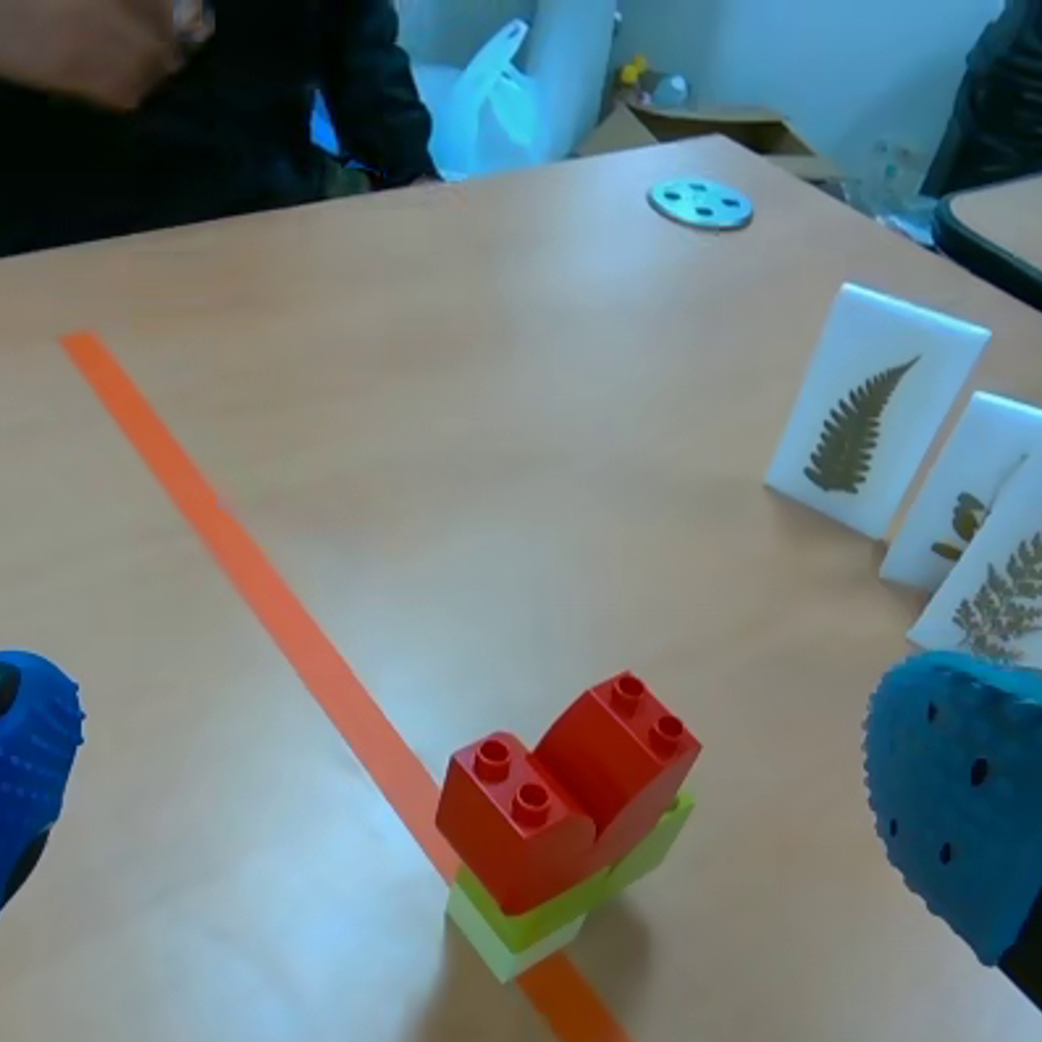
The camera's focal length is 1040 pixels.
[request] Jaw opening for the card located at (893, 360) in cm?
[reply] 6.1 centimetres.
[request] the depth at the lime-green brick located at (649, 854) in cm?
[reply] 32.1 centimetres.
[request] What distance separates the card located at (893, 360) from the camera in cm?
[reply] 45.2 centimetres.
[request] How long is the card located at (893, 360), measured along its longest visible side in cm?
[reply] 10.1 centimetres.
